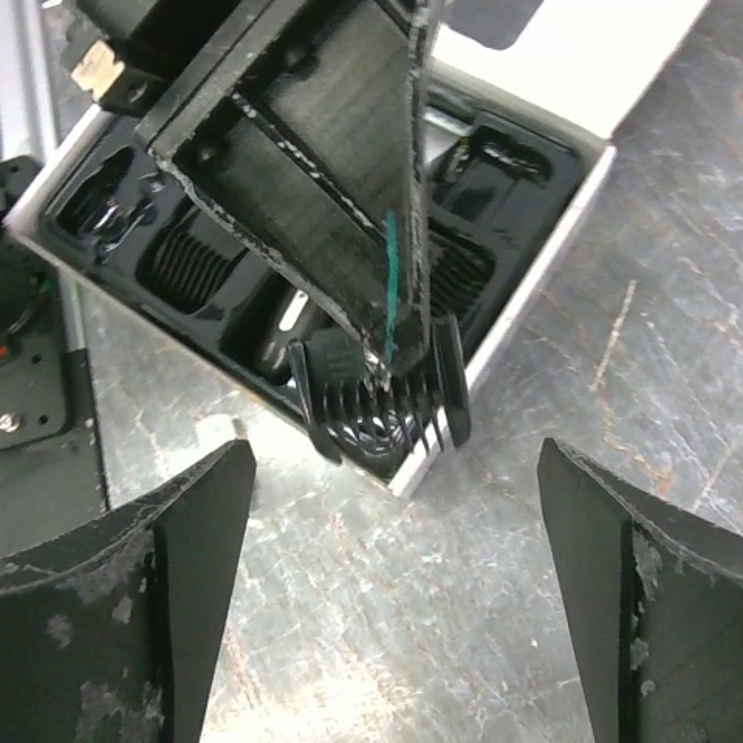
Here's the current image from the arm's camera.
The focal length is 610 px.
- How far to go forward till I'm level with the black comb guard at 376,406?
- 2cm
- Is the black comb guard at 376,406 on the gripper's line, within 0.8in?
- yes
